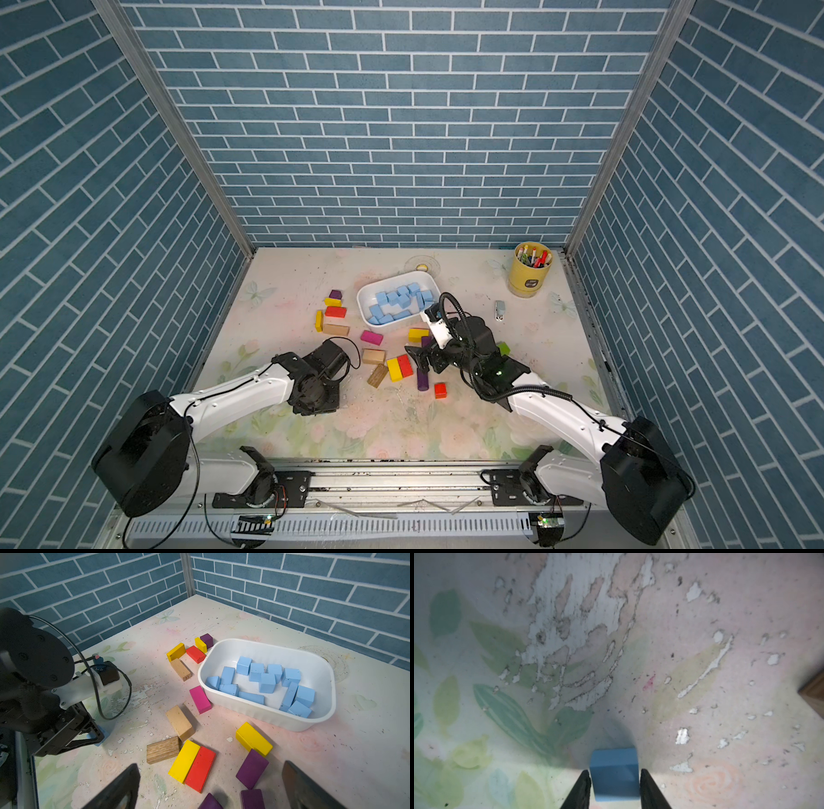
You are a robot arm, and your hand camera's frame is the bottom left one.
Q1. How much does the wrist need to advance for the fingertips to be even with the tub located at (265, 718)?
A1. The along-axis distance from the fingertips to the tub located at (265, 718) works out to 15.5 centimeters.

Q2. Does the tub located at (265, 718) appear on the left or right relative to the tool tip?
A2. With the gripper as reference, the tub located at (265, 718) sits to the right.

